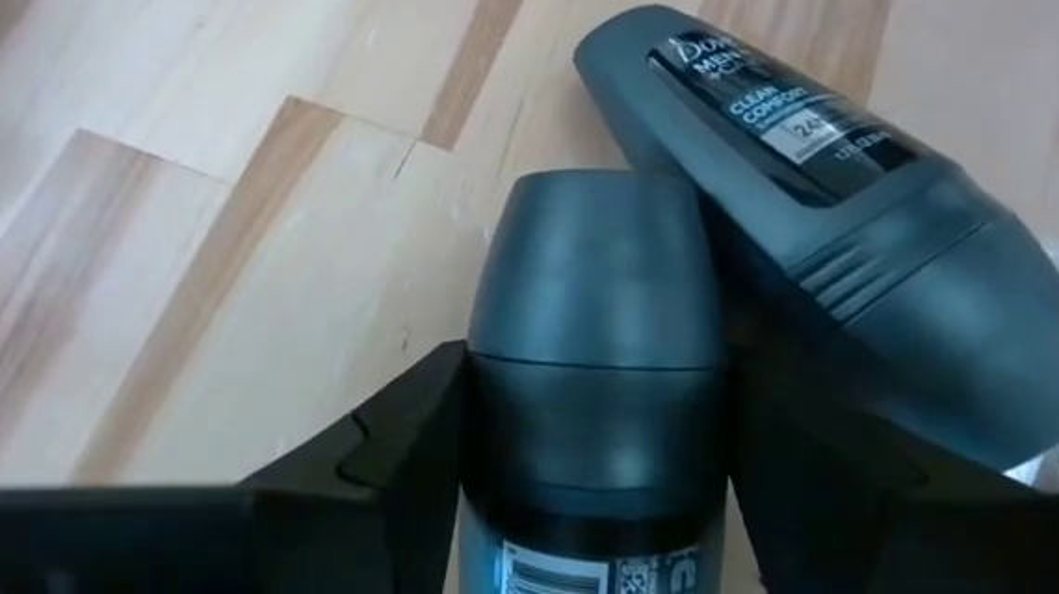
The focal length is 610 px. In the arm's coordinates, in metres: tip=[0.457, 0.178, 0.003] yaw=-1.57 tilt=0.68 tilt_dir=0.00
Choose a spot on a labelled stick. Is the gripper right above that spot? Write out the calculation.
Labelled stick: at (814, 188)
Spot straight below the gripper: (592, 366)
Offset right in the picture ≈ 0.032 m
Offset up in the picture ≈ 0.023 m
Picture right, in the arm's axes = (cos(yaw), sin(yaw)) = (cos(-1.57), sin(-1.57)) = (0.001, -1.000)
Picture up, in the arm's axes = (-sin(yaw), cos(yaw)) = (1.000, 0.001)
Move = offset right * picture right + offset up * picture up = 0.032 * (0.001, -1.000) + 0.023 * (1.000, 0.001) = (0.023, -0.032) m
Target = tip + move = (0.457, 0.178) + (0.023, -0.032) = (0.480, 0.146) m
Distance to move = sqrt(0.023^2 + (-0.032)^2) = 0.039 m
Lined up (within 0.02 m)? 0.039 >= 0.02, so no
